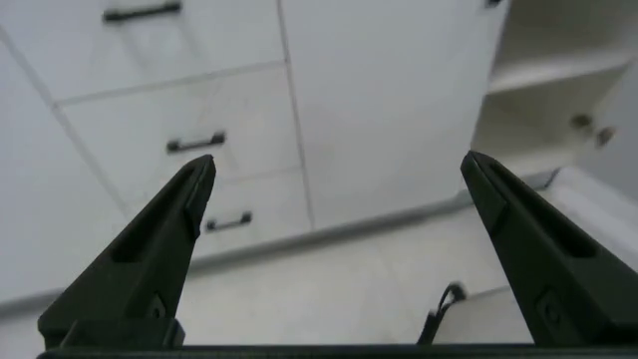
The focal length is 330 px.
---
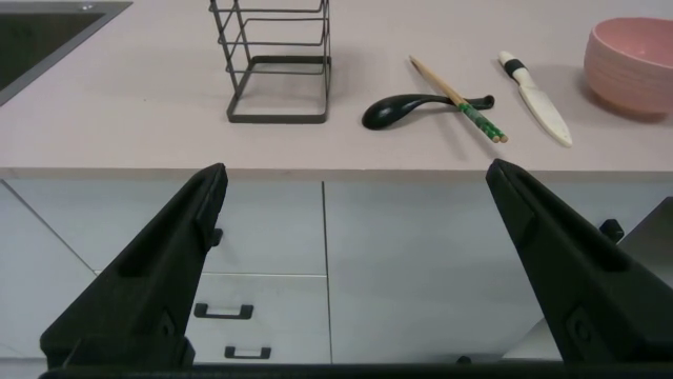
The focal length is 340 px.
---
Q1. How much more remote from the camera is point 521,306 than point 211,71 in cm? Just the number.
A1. 9.1

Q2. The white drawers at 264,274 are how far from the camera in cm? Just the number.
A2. 52.0

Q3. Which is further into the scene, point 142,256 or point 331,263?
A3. point 331,263

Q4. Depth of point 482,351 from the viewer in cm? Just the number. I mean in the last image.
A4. 75.6

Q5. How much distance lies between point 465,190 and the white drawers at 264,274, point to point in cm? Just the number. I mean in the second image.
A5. 31.4

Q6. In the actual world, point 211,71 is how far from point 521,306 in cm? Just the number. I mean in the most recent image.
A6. 62.5

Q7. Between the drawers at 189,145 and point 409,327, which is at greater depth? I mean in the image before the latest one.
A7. point 409,327

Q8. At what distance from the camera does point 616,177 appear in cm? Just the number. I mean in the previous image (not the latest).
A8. 81.6

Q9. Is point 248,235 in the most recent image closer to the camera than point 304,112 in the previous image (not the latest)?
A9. Yes.

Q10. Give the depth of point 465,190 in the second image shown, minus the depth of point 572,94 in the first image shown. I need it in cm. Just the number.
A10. -48.4

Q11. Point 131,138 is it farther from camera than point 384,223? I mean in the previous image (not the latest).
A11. No.

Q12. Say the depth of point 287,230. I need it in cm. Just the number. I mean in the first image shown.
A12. 79.3

